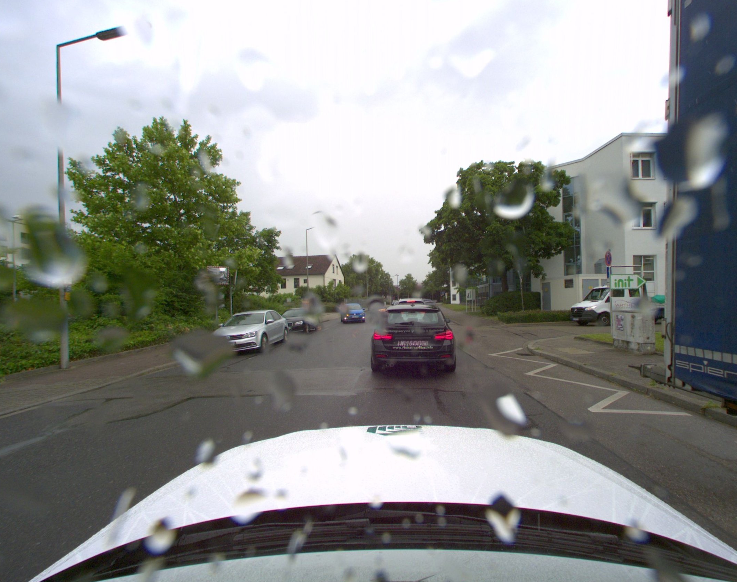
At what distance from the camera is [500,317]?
2117 cm

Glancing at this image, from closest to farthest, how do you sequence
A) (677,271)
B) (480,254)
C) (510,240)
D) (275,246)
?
(677,271) < (510,240) < (480,254) < (275,246)

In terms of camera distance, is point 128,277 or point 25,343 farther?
point 128,277

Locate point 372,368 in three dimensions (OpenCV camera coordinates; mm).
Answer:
(101, 1493, 6525)

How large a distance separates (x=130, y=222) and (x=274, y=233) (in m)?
10.7

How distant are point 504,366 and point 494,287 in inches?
1392

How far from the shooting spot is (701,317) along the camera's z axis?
1.88m

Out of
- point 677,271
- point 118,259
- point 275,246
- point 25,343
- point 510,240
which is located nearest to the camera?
point 677,271

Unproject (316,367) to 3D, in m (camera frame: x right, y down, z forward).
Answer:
(-1.21, 1.80, 8.02)

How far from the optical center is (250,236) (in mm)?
27392

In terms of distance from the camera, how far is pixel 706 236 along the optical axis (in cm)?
186

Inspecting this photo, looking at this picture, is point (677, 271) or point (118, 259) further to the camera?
point (118, 259)

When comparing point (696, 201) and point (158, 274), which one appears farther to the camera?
point (158, 274)

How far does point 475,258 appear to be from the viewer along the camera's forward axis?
26.0 meters

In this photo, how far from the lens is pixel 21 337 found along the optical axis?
10.00 metres

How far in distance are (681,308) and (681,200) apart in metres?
0.69

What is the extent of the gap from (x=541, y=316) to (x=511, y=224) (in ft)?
22.8

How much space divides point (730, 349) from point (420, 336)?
472 cm

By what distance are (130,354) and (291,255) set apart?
55.6 metres

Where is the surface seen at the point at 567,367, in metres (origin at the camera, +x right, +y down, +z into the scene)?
(4.72, 1.78, 7.57)

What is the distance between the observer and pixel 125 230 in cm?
1709

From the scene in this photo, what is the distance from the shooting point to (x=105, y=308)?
13.4 metres

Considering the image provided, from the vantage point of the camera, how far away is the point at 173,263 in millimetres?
18293
